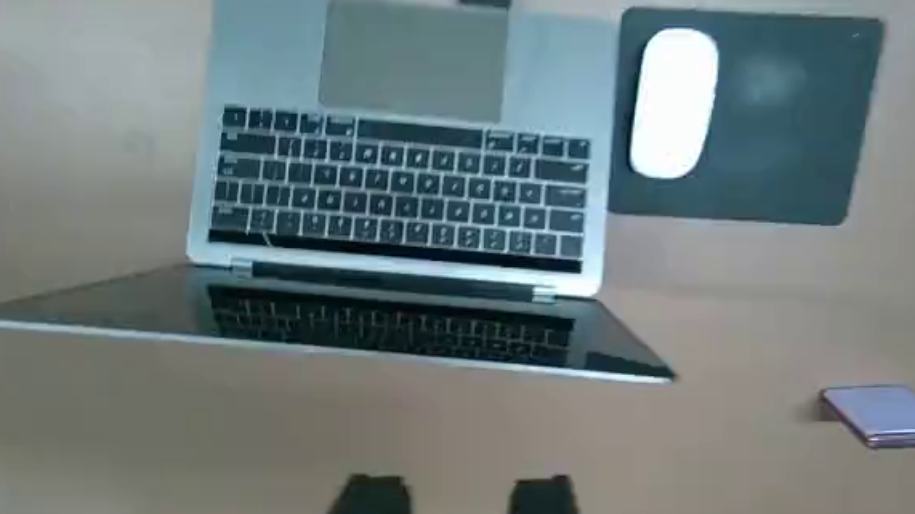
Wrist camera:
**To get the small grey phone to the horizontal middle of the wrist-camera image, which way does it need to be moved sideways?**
left

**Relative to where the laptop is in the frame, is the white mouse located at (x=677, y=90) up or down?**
up

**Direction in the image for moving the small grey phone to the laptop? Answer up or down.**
up

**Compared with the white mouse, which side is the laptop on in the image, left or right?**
left

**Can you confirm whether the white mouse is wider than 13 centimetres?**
no

